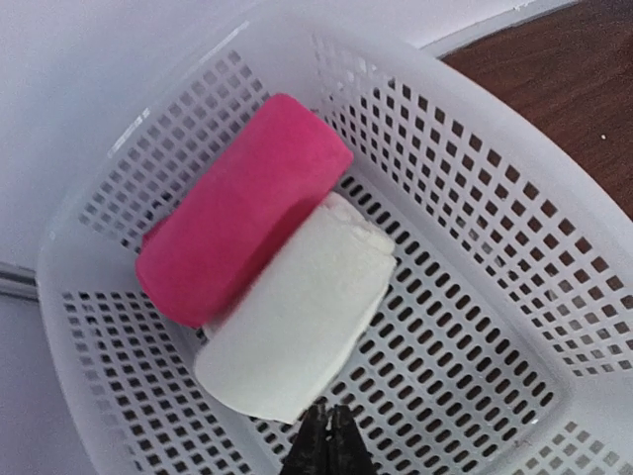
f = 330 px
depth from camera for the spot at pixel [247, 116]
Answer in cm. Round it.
22 cm
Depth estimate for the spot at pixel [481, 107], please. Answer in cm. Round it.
11 cm
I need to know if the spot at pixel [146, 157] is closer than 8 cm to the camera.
no
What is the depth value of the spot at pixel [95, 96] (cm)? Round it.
17 cm
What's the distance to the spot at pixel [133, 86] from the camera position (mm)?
183 mm
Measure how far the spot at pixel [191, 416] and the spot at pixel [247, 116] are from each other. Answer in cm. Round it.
21 cm
